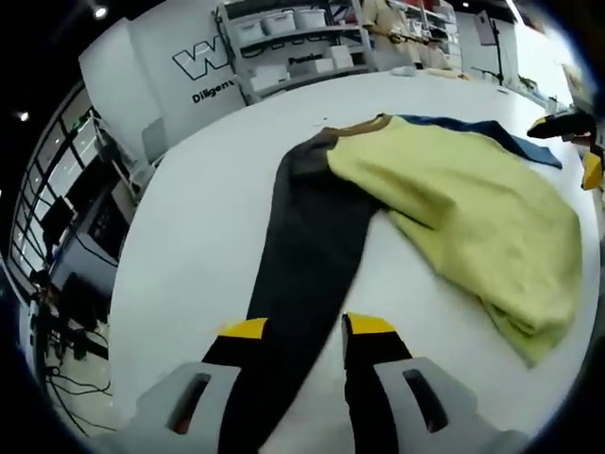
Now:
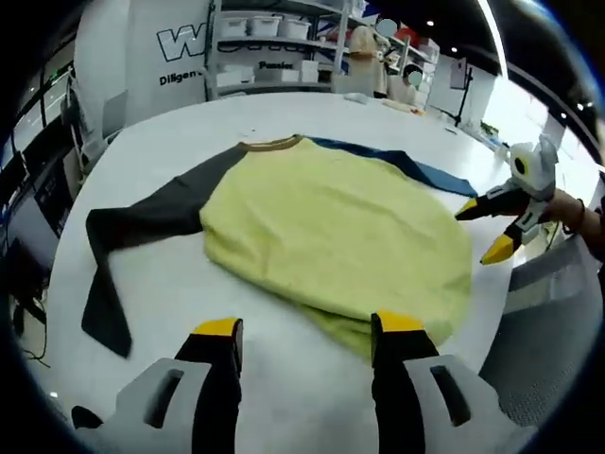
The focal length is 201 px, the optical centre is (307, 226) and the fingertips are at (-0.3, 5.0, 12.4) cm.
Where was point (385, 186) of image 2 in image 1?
[492, 162]
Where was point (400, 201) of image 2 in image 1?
[512, 177]
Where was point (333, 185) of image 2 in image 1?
[447, 165]
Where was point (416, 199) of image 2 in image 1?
[523, 173]
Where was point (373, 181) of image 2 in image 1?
[480, 156]
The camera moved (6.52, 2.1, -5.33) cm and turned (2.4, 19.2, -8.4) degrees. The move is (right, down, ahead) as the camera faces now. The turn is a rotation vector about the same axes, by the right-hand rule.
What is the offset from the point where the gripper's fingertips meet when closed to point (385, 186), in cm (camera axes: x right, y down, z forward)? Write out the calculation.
Same point in image 1: (492, 162)
Lens distortion: too large to triangulate
Depth by eye: about 30.1 cm
Right of the camera: about 12.5 cm
Down from the camera: about -6.4 cm
Offset = (right, down, depth) - fingertips = (12.5, -6.4, 30.1) - (-0.3, 5.0, 12.4) = (12.8, -11.4, 17.7) cm
Is that point where the fingertips would close? no
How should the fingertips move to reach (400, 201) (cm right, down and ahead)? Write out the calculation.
Same point in image 1: (512, 177)
Lens distortion: too large to triangulate
Depth by eye: about 27.7 cm
Right of the camera: about 14.0 cm
Down from the camera: about -3.7 cm
Offset = (right, down, depth) - fingertips = (14.0, -3.7, 27.7) - (-0.3, 5.0, 12.4) = (14.3, -8.7, 15.3) cm
Is that point where the fingertips would close? no
